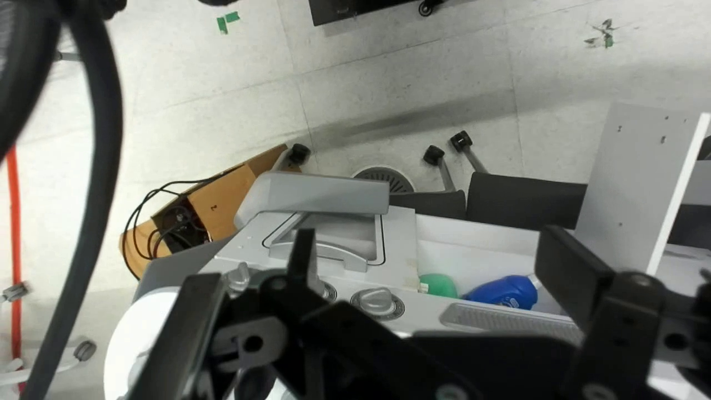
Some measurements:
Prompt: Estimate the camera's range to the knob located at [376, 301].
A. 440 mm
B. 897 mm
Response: A

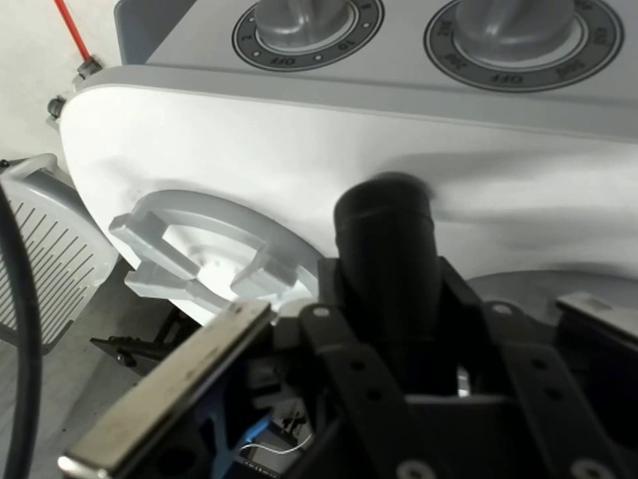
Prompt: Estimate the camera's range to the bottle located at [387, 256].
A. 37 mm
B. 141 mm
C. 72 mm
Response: B

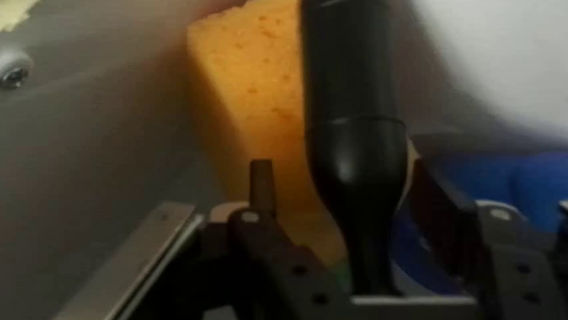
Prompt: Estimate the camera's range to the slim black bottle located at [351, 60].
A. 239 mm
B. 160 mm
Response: B

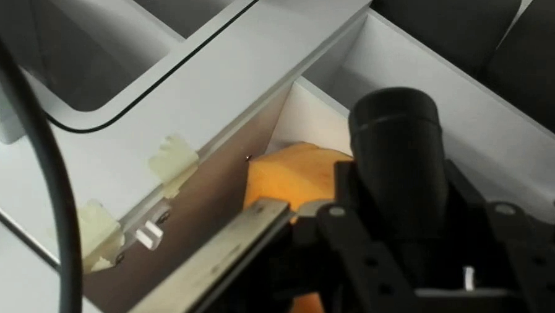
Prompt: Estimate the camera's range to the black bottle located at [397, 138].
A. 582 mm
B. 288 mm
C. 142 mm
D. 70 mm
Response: C

